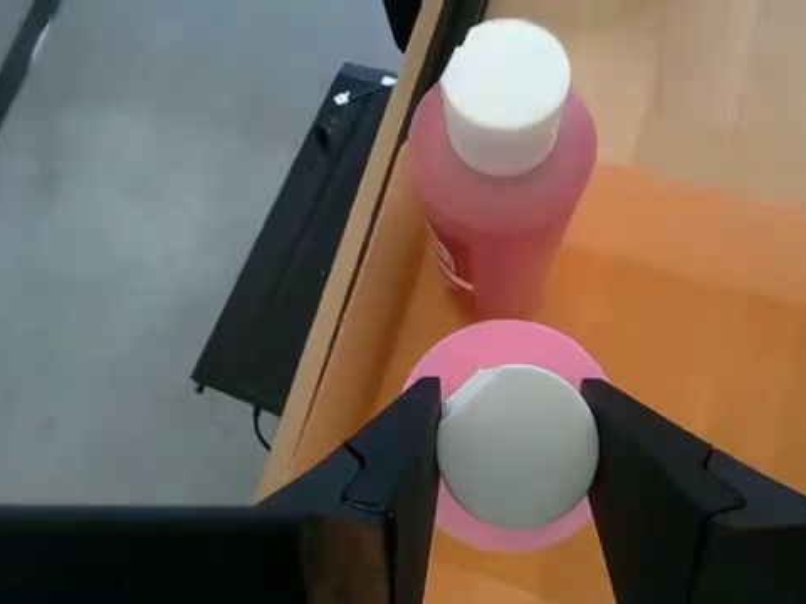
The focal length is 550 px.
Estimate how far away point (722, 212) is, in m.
0.274
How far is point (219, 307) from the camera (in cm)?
118.5
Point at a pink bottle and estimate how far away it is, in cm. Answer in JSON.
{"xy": [502, 126], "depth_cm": 11.4}
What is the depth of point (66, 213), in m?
1.261
